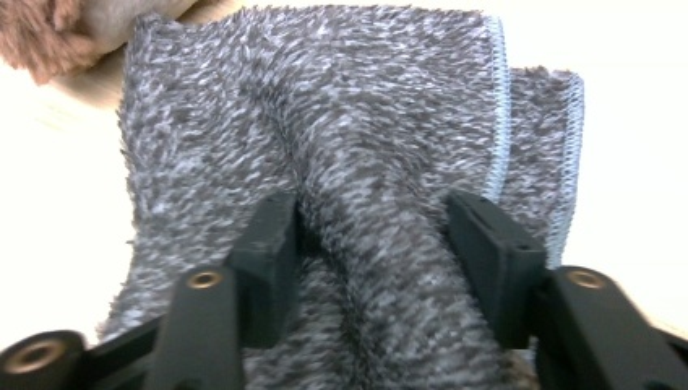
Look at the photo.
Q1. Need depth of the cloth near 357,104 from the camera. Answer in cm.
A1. roughly 9.3 cm

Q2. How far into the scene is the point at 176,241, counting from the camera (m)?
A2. roughly 0.089 m

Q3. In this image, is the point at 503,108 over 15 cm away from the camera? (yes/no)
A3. no

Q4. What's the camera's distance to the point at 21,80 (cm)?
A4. roughly 13.2 cm

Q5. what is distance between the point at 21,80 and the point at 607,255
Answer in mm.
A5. roughly 216 mm

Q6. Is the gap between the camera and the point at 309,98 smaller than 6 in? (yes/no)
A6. yes

